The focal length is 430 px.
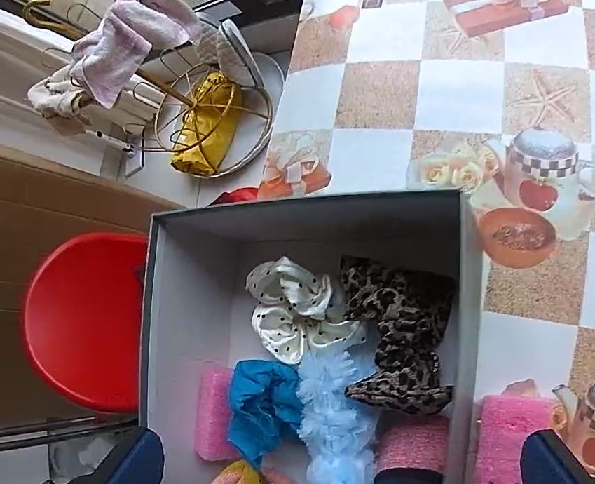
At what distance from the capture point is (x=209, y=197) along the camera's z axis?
1.17m

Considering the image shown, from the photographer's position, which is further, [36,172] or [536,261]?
[36,172]

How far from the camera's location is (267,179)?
0.37 metres

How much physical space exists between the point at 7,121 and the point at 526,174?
1.27m

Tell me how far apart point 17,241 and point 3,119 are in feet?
1.66

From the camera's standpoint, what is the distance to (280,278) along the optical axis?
0.27 metres

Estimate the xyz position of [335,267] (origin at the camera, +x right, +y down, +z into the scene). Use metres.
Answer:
(0.028, 0.019, 0.321)

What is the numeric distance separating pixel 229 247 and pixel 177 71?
100.9 centimetres

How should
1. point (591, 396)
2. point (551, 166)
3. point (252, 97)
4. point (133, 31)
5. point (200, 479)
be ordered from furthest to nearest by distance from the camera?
1. point (252, 97)
2. point (133, 31)
3. point (200, 479)
4. point (551, 166)
5. point (591, 396)

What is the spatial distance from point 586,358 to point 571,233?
0.271ft

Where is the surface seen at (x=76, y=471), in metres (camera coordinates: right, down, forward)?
(-0.647, 0.612, 0.977)

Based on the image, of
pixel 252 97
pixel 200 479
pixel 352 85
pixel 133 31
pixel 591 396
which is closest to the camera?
pixel 591 396

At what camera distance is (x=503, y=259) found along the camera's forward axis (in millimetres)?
264

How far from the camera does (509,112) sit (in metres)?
0.28

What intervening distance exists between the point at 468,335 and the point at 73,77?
75.2cm

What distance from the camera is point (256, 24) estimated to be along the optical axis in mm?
1021

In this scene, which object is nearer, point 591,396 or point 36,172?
point 591,396

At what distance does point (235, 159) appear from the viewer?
1.14 meters

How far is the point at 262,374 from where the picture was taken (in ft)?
0.88

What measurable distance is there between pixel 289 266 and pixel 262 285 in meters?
0.02

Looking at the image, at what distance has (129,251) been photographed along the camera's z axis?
751mm

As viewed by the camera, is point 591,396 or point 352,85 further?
point 352,85

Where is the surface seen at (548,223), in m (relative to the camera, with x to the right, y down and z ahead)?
(0.164, -0.017, 0.252)
